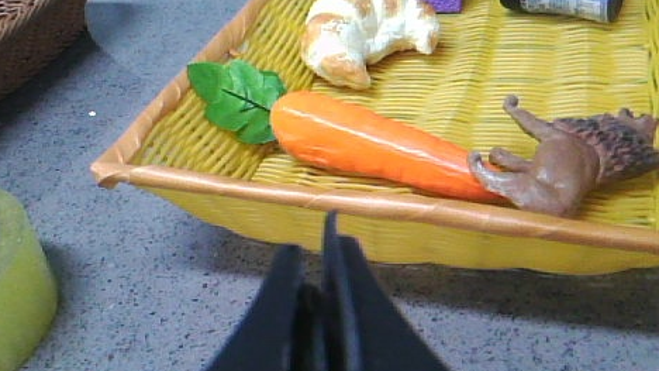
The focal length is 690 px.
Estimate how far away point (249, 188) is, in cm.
29.7
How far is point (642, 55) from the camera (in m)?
0.452
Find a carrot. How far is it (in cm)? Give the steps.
Position in the image: (327, 131)
Edges: (270, 114), (476, 179)
Span in pixels = √((476 - 270)² + (179 - 114)²) = 216 px
Physical span ≈ 11.8 cm
Distance = focal length · physical span / span in pixels = 690 · 11.8 / 216 = 37.7 cm
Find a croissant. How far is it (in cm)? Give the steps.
Position in the image: (358, 23)
Edges: (303, 35), (437, 40)
Span in pixels = √((437 - 303)² + (40 - 35)²) = 134 px
Physical span ≈ 9.2 cm
Distance = focal length · physical span / span in pixels = 690 · 9.2 / 134 = 47.4 cm
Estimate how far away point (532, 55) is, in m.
0.475
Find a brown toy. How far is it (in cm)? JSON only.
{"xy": [589, 153], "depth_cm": 33.3}
